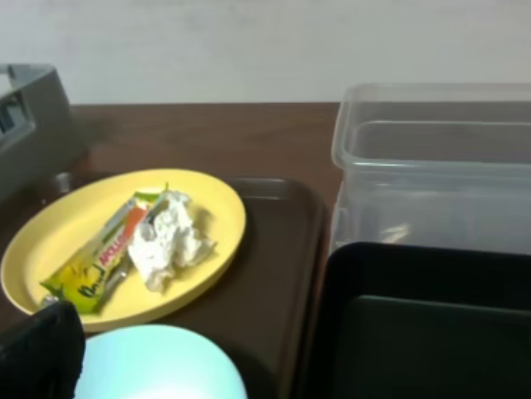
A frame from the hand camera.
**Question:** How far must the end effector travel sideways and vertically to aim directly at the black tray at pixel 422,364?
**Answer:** right: 2.9 inches / down: 5.7 inches

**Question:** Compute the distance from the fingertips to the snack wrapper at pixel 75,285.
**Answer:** 11.0 inches

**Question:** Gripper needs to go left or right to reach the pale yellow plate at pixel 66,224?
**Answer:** left

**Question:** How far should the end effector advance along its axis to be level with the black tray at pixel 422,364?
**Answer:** 5.1 inches

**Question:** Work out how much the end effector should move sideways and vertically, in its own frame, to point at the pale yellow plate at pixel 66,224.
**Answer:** left: 8.0 inches / down: 5.3 inches

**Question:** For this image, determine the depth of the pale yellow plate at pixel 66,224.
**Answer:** 15.6 inches

